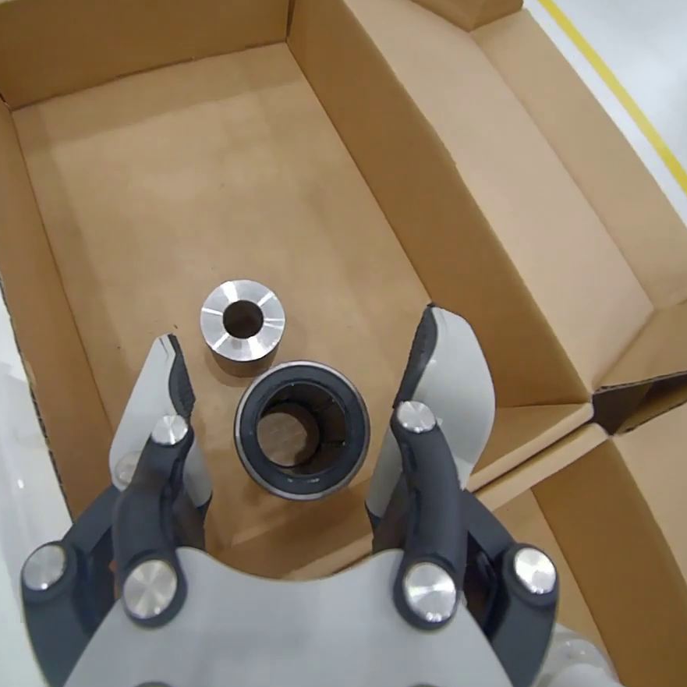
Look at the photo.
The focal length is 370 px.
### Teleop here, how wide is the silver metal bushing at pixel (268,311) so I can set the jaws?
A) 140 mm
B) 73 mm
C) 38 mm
C

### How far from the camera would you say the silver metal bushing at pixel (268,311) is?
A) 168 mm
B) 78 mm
A

